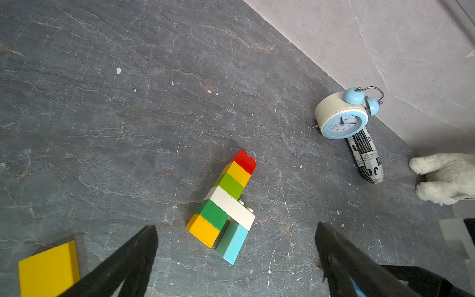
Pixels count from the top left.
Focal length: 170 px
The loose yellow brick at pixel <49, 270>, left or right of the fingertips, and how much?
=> Left by 16.3 centimetres.
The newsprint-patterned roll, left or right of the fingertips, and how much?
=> Right by 28.8 centimetres.
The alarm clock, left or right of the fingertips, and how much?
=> Right by 20.7 centimetres.
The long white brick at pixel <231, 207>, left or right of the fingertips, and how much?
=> Left by 0.7 centimetres.
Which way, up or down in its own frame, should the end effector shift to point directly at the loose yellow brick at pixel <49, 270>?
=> Down.
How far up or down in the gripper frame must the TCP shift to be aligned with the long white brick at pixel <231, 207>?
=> Down by 7.5 centimetres.
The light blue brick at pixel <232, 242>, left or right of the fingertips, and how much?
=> Left by 0.6 centimetres.
